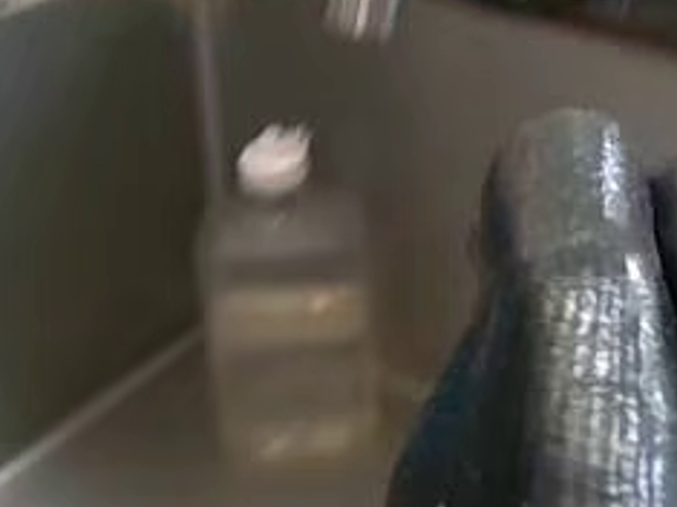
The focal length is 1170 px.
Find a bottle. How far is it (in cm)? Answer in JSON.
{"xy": [286, 292], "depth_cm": 52.1}
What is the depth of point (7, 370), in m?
0.526
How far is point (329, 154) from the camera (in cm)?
56.5
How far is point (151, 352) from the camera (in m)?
0.608
